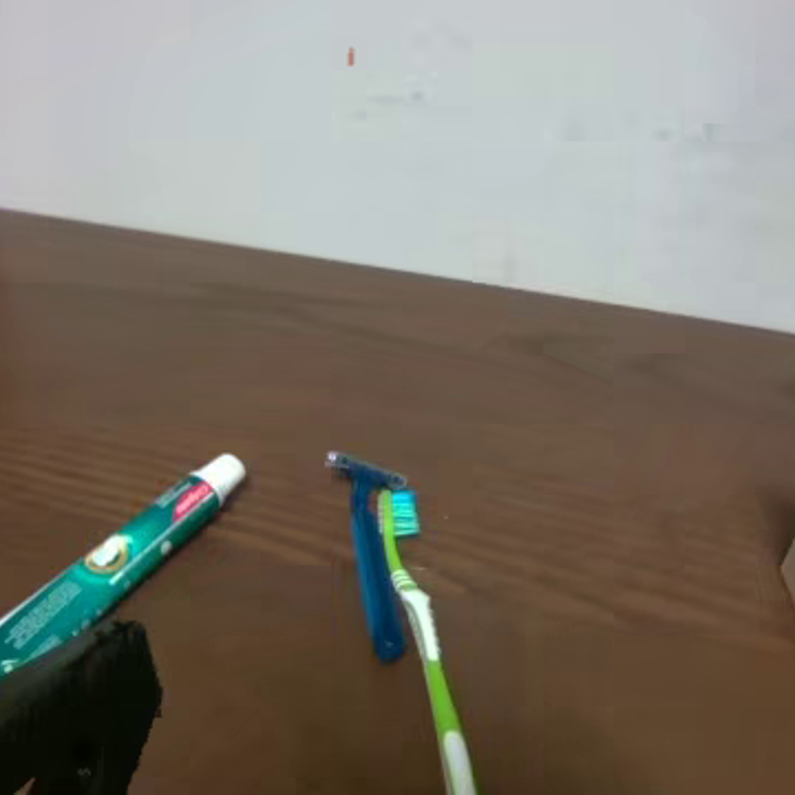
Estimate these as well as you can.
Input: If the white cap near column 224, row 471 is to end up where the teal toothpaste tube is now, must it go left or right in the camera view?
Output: left
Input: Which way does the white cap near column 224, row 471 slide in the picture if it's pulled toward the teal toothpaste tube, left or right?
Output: left
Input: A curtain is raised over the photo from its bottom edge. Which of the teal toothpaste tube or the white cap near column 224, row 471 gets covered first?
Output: the teal toothpaste tube
